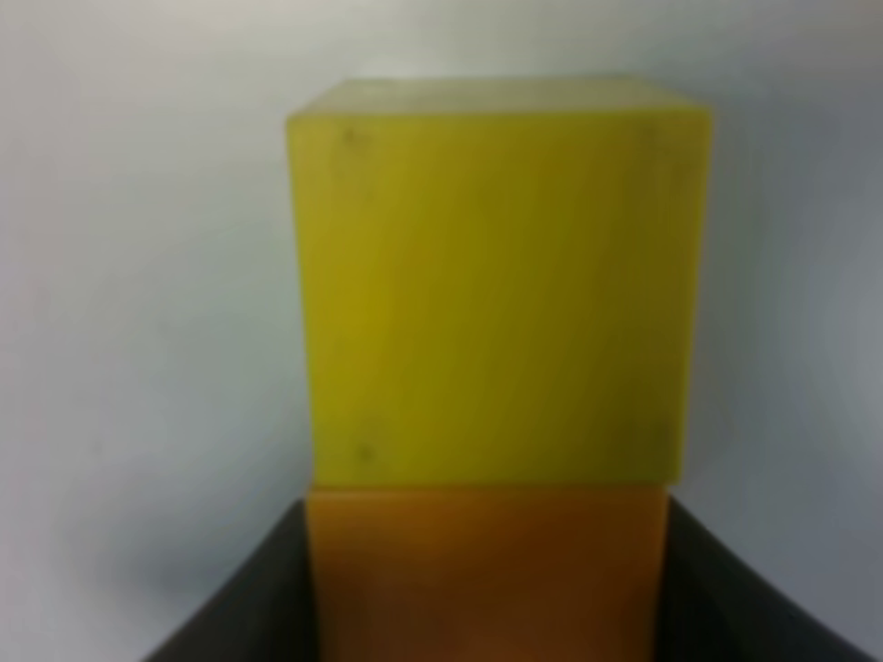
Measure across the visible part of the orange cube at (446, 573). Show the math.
True span ≈ 4.4 cm
Edge pixels: (312, 573), (660, 573)
Apparent span = 660 - 312 = 348 px
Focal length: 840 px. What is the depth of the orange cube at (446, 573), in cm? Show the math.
Depth = focal length * true span / apparent span = 840 * 4.4 / 348 = 10.6 cm
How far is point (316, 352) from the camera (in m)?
0.096
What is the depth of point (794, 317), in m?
0.129
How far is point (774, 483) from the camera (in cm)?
14.0
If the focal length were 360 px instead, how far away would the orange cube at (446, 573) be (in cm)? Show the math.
Depth = focal length * true span / apparent span = 360 * 4.4 / 348 = 4.6 cm
